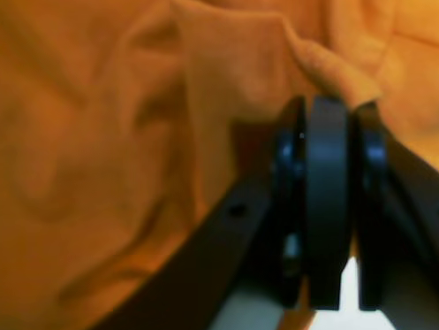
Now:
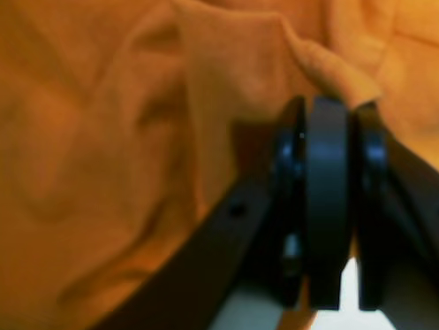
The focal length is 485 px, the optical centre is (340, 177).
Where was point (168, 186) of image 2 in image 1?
[167, 185]
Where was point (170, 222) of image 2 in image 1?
[169, 221]
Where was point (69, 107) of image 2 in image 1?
[68, 107]
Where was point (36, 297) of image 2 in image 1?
[36, 297]
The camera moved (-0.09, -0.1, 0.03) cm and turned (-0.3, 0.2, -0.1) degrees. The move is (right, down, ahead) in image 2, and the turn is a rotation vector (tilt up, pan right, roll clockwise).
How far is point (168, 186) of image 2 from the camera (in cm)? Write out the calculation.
In image 1: (167, 185)
Lens distortion: small
Without the rotation = (167, 185) rotated by (0.3, -0.2, 0.1) degrees = (165, 182)
Parallax in y = 182 - 186 = -4 px, too small to triangulate
Depth: about 14.7 cm
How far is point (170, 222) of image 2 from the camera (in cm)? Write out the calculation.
In image 1: (169, 221)
Lens distortion: small
Without the rotation = (169, 221) rotated by (0.3, -0.2, 0.1) degrees = (167, 218)
Parallax in y = 218 - 222 = -4 px, too small to triangulate
Depth: about 15.0 cm
